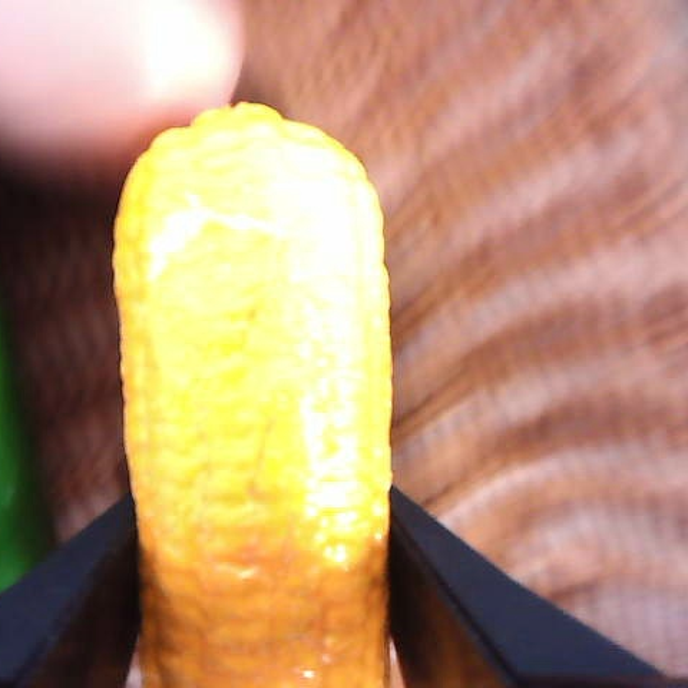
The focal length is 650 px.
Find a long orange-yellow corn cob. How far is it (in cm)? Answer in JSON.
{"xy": [254, 416], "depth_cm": 8.9}
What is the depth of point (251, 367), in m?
0.089
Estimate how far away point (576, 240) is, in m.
0.151
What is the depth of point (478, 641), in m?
0.074
